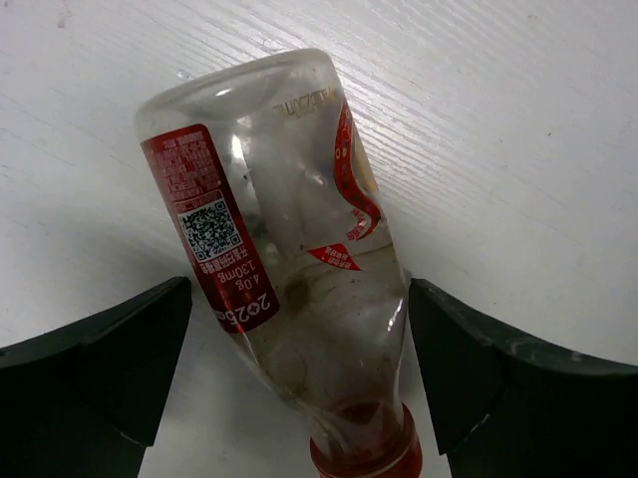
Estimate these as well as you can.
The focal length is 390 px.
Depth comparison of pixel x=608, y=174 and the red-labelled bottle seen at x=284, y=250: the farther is pixel x=608, y=174.
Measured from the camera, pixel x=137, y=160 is 13.8 centimeters away.
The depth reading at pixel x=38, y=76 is 13.0 centimeters.
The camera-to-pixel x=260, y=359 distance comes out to 11.0 centimeters.
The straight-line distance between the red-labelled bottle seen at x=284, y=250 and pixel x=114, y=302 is 8.6 centimeters.
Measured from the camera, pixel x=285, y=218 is 10.1 centimeters away.
